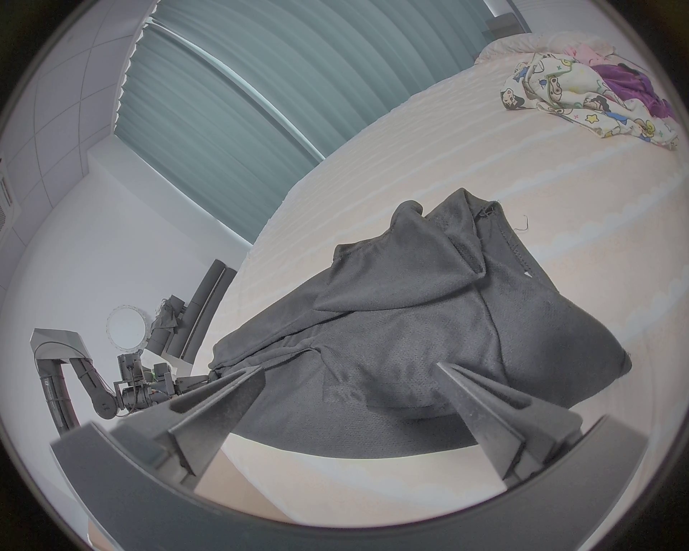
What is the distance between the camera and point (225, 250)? 2124 millimetres.
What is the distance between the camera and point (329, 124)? 1208 millimetres.
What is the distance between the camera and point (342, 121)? 1181 millimetres.
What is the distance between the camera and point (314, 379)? 168 millimetres.
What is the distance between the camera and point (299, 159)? 1477 millimetres.
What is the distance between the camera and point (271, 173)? 1599 millimetres.
